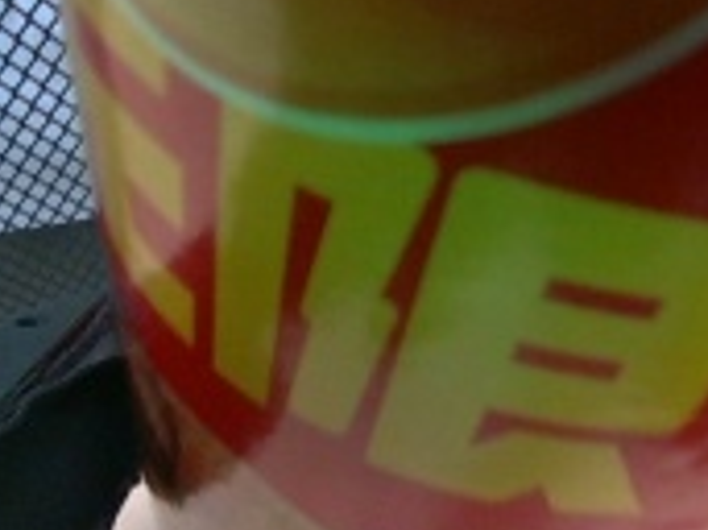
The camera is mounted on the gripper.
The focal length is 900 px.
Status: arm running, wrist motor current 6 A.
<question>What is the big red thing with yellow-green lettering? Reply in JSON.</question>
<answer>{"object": "rounded container with a printed design"}</answer>
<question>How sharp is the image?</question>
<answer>Soft and blurry</answer>
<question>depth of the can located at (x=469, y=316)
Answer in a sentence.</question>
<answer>As far as I can tell, the can located at (x=469, y=316) is 4.7 centimetres from the camera.</answer>
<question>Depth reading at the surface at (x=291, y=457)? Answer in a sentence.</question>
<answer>The surface at (x=291, y=457) sits 6.1 centimetres from the camera.</answer>
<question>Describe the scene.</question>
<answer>A rounded, shiny red object with bold yellow-green shapes like lettering fills most of the view, with a pale green curved line near its top. Behind it on the left are a mesh-like pattern and some dark, blurry shapes. Something pale shows at the bottom edge.</answer>
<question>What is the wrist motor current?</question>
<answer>6 A</answer>
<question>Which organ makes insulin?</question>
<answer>The pancreas</answer>
